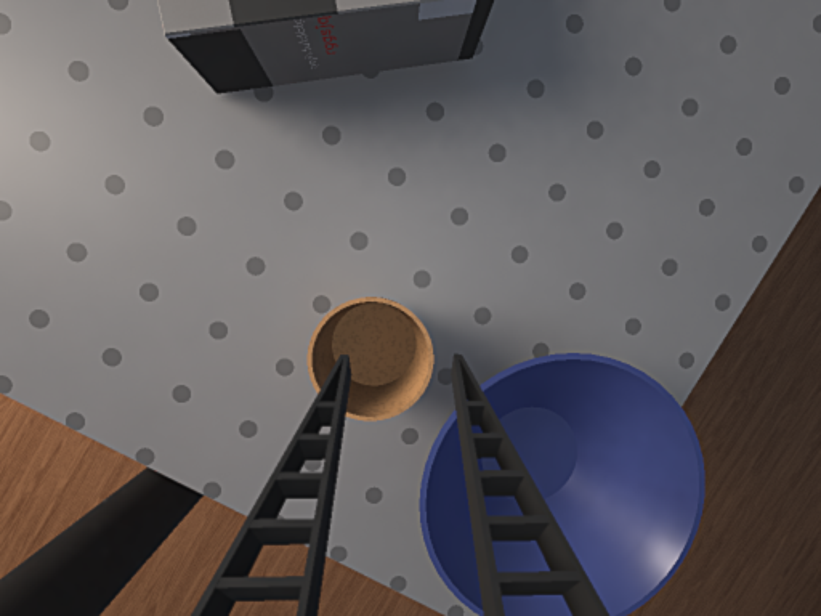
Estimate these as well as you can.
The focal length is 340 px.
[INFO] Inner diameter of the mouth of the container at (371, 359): 63 mm
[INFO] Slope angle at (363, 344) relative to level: 0 degrees
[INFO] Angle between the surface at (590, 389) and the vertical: 43 degrees
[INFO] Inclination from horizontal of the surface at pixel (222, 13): 0 degrees
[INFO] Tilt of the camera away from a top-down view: 6 degrees
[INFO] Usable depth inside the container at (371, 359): 46 mm
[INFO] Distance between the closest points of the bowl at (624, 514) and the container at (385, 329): 19 mm
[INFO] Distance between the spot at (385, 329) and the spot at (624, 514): 198 mm
